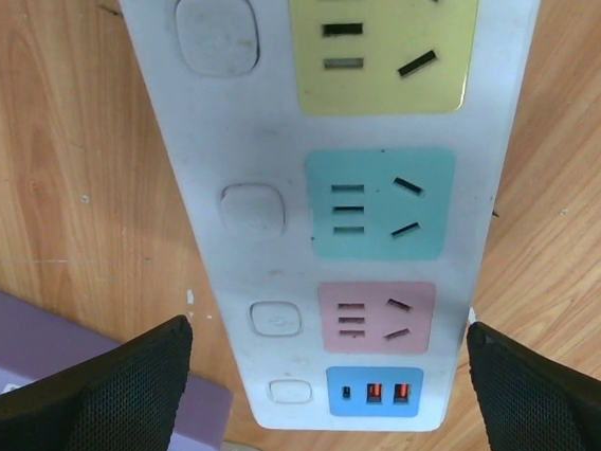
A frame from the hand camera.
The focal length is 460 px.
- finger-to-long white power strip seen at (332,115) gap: 0.072m
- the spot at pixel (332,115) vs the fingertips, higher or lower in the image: higher
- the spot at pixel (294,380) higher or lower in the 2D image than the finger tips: lower
